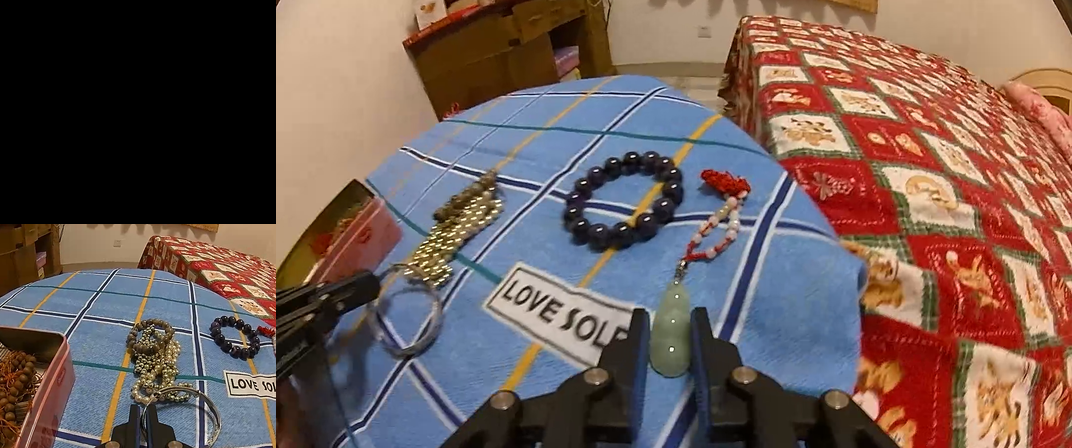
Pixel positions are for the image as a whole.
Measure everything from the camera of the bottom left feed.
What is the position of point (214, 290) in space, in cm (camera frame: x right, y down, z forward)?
(21.5, -13.4, 47.5)

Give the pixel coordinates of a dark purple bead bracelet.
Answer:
[234,337]

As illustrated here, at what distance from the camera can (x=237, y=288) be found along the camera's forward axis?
1.483 ft

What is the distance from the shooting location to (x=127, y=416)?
0.458 feet

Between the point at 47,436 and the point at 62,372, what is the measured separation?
0.05 meters

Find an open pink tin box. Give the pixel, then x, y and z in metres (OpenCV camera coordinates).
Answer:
(50, 384), at (-0.061, 0.032, 0.113)

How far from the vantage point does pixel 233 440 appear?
12.3 centimetres

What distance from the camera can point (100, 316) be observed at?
0.25 m

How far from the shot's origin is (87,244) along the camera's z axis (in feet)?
6.20

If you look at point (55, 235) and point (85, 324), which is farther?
point (55, 235)

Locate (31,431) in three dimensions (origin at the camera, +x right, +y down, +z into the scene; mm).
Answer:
(-64, 54, 83)

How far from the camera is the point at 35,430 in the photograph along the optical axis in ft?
0.28

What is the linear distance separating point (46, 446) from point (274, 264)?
324.6cm

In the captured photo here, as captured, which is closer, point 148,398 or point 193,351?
point 148,398

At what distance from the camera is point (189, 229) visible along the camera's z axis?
6.232 ft

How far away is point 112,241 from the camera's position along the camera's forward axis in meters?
1.91

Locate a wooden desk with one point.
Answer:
(2, 254)

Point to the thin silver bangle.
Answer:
[209,419]

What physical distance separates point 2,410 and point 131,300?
0.761 feet

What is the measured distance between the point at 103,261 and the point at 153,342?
2129 mm

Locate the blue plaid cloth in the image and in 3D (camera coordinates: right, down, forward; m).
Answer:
[91, 348], at (-0.052, 0.014, 0.198)

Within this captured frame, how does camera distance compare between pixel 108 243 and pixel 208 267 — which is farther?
pixel 108 243
